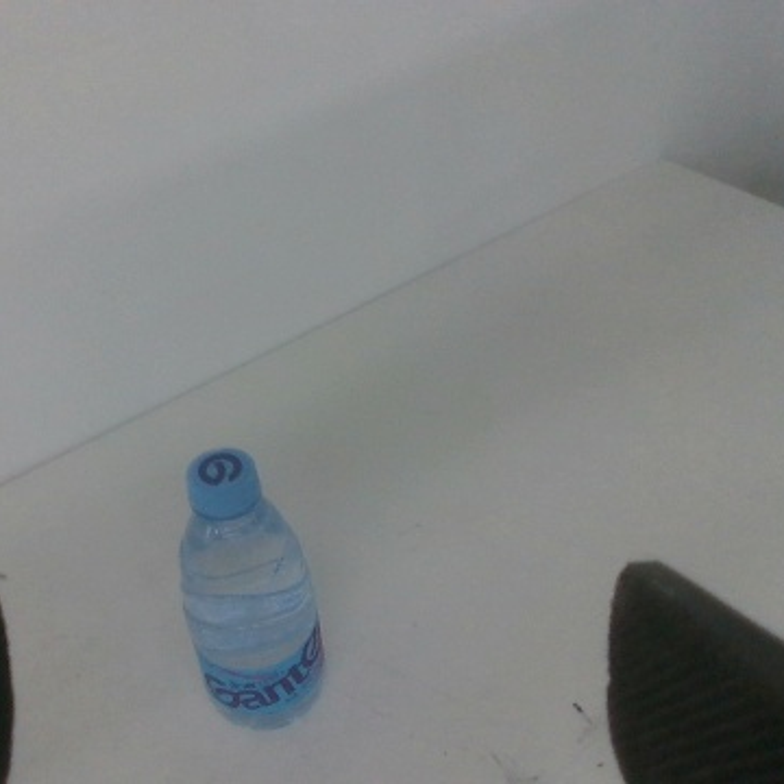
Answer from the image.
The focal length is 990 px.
Q: For a two-finger grasp, how wide is the bottle located at 245,576, in centimetres?
A: 6.0 cm.
Q: The bottle located at 245,576 — depth, in centimetres?
A: 42.5 cm.
